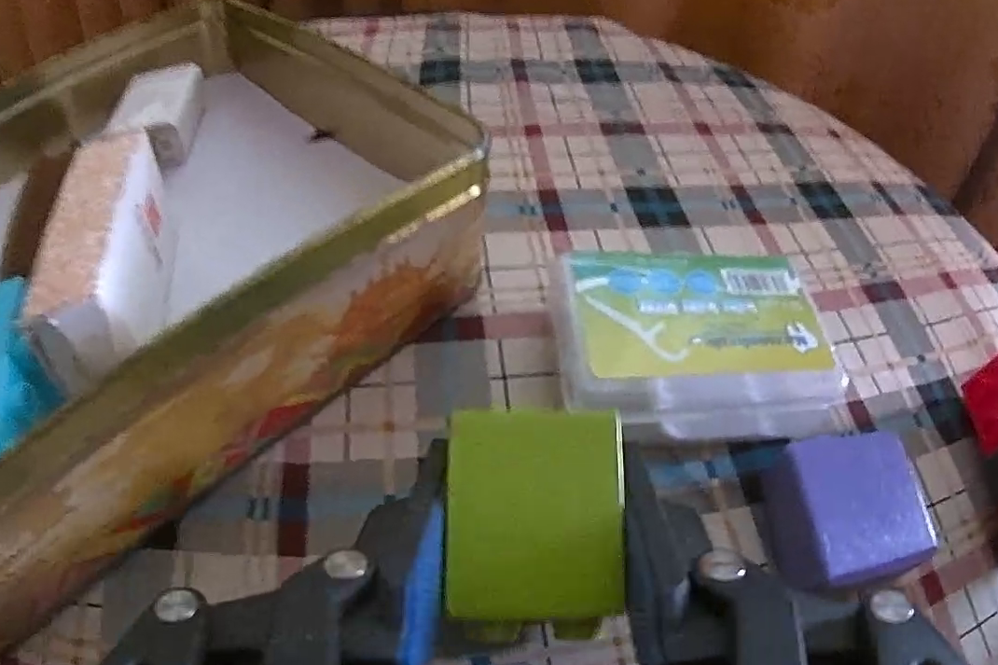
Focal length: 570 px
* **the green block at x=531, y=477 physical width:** 1.2 inches
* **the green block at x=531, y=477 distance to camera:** 3.9 inches
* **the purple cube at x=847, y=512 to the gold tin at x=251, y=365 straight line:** 5.5 inches
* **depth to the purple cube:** 4.6 inches
